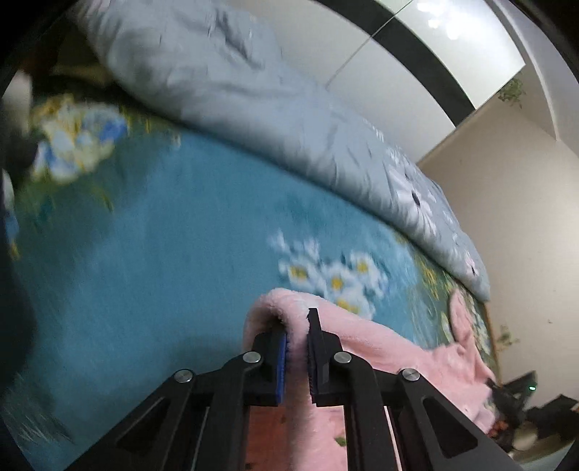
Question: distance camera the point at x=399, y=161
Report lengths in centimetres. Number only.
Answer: 75.8

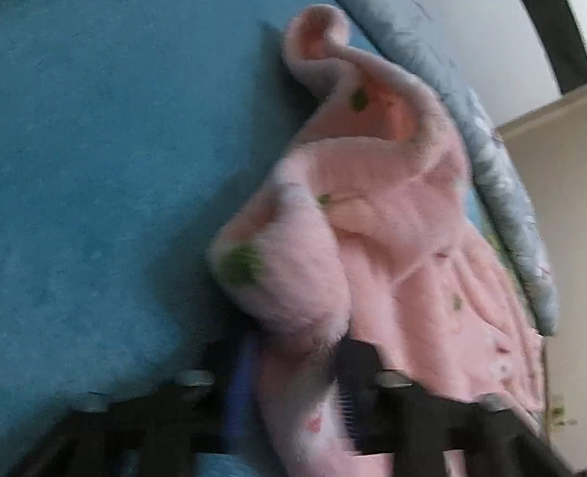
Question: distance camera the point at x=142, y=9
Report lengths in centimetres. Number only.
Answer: 13.6

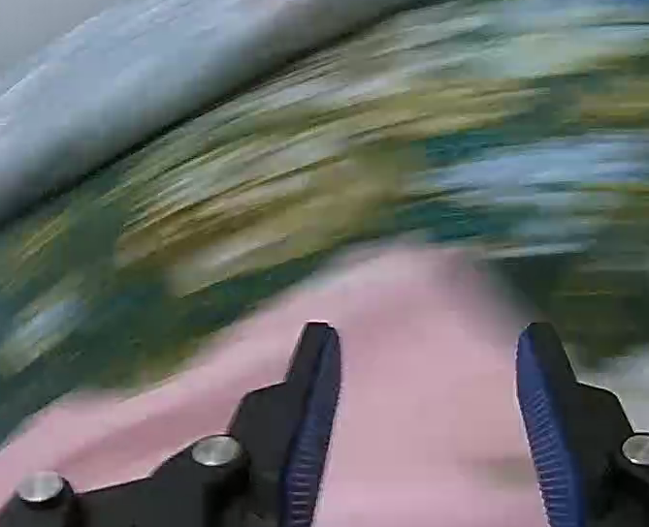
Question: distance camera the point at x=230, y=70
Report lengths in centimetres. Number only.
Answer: 57.5

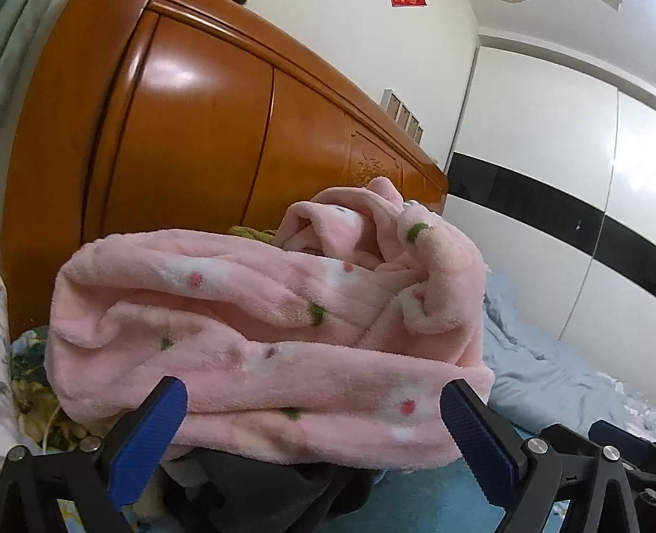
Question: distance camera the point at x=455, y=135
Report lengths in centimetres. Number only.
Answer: 175.3

